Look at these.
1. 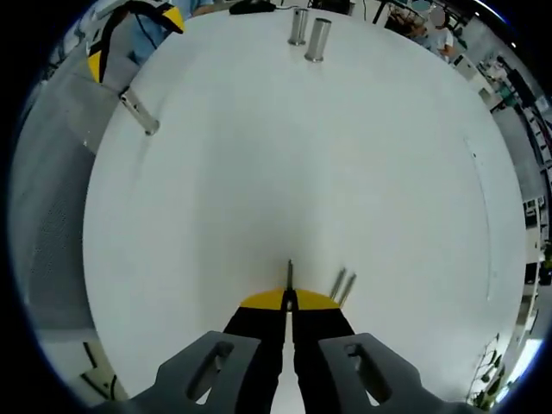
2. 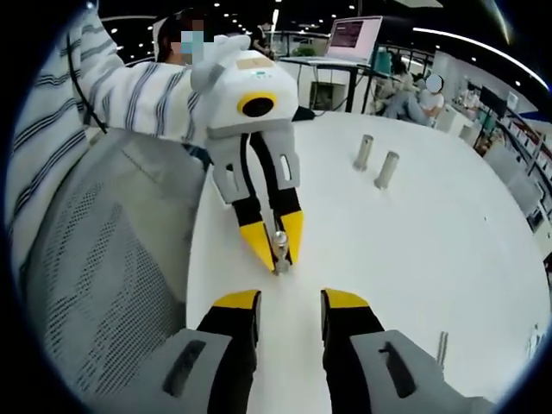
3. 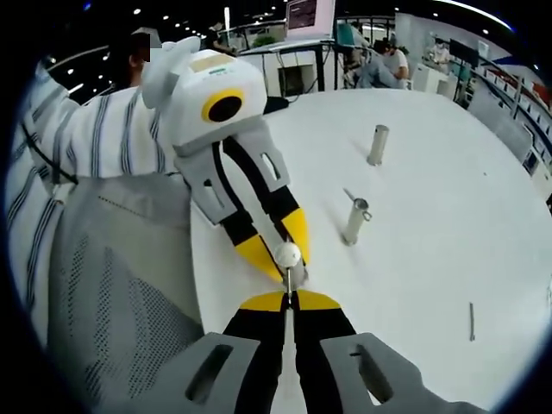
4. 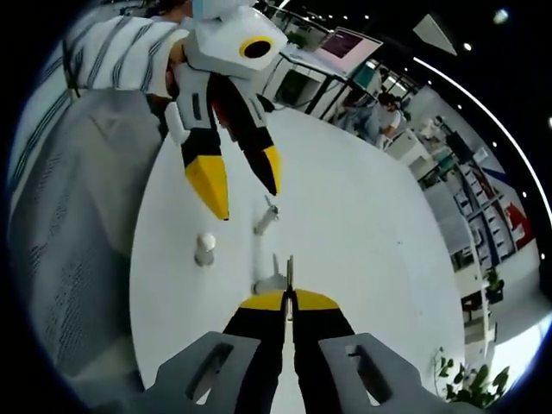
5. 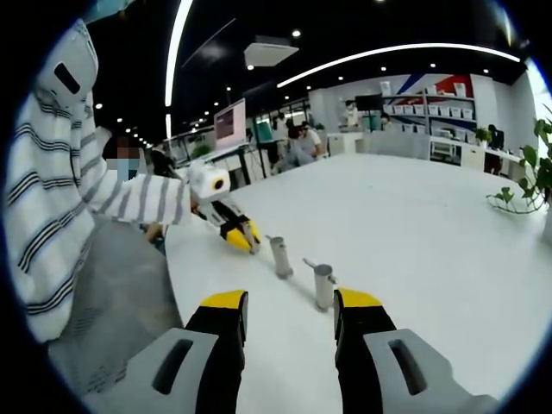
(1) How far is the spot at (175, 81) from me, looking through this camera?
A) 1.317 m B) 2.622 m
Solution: B)
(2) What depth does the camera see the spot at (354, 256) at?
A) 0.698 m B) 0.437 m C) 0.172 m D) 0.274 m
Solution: D)
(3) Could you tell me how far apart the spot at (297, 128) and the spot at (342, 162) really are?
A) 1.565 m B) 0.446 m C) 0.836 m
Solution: A)
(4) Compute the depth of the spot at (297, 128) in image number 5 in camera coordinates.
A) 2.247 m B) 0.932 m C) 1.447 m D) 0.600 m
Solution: A)
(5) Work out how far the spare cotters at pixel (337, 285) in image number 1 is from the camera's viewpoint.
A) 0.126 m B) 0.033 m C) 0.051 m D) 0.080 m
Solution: A)
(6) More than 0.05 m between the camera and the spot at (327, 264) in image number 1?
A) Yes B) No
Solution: A)
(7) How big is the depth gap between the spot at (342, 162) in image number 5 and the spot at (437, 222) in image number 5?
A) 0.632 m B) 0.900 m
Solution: A)
